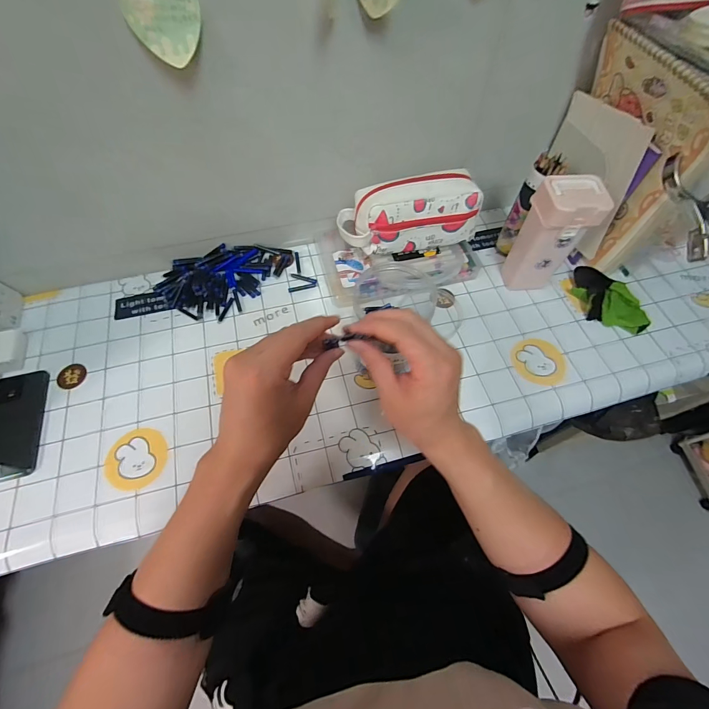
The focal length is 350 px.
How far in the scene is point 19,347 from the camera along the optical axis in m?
0.531

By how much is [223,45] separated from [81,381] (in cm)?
47.8

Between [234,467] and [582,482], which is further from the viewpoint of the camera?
[582,482]

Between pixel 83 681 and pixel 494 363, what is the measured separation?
54.0 cm

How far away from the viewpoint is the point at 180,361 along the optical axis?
53.2cm

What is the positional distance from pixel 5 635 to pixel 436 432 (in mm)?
1417

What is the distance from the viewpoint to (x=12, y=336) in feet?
1.751

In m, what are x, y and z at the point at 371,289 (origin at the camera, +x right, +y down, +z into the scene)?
(0.029, -0.108, 0.585)

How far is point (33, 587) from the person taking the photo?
3.371 ft

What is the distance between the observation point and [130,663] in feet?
0.817

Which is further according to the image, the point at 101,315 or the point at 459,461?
the point at 101,315

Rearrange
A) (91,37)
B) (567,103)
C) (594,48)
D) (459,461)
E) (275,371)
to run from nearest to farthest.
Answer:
(275,371) → (459,461) → (91,37) → (594,48) → (567,103)

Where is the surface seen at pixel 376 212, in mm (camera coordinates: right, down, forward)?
(32, -201, 505)

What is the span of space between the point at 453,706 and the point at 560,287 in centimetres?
58.4

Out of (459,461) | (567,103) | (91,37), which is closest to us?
(459,461)

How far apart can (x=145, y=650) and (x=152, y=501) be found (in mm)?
214

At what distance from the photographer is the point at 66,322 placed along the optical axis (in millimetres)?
566

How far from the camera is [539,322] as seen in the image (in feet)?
1.911

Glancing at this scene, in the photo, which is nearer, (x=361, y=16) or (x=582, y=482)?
(x=361, y=16)

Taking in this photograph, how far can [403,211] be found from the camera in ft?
1.682

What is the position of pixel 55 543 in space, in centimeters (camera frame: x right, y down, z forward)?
(-35.4, 22.4, 41.8)

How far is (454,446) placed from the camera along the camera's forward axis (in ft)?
1.055
